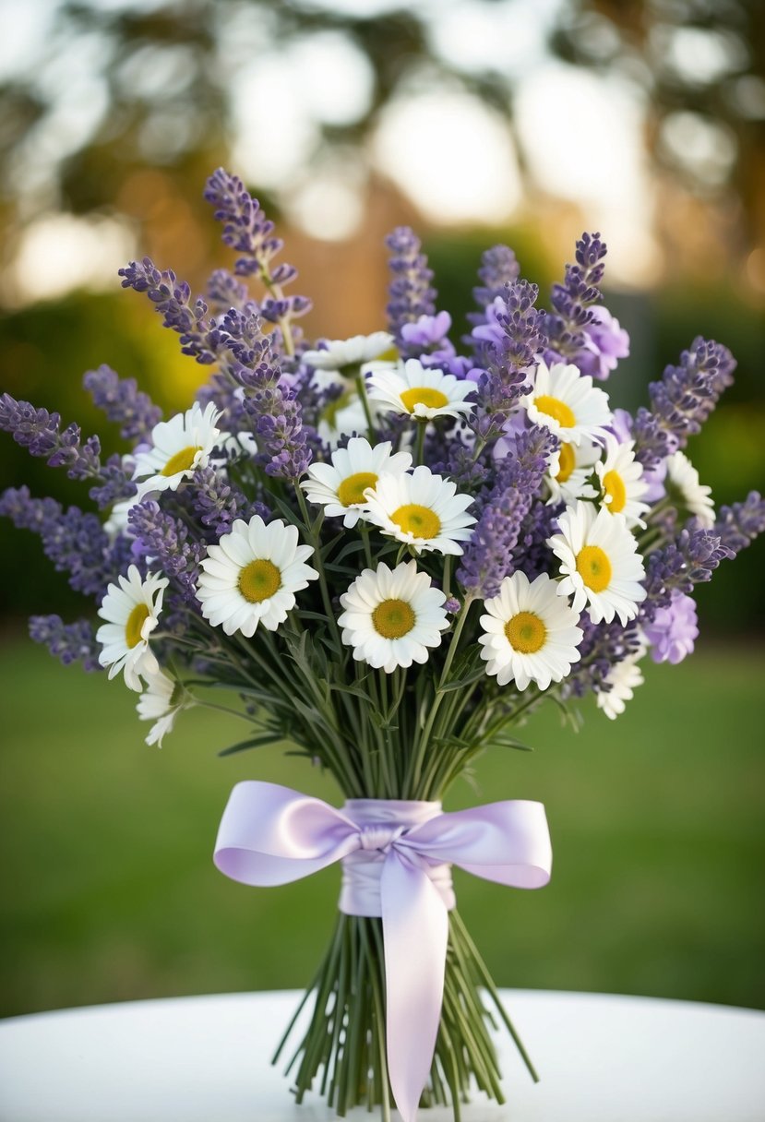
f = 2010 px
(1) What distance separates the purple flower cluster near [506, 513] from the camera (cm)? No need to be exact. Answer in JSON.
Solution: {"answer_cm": 69}
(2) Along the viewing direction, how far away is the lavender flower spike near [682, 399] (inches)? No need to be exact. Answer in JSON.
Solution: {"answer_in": 30}
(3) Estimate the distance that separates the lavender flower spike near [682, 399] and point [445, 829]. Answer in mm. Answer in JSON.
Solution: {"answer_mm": 188}
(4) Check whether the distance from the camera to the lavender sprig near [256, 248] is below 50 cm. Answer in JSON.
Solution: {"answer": false}
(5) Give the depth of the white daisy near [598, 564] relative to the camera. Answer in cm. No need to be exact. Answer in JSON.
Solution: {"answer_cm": 72}
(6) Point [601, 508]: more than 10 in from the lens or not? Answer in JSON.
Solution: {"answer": true}
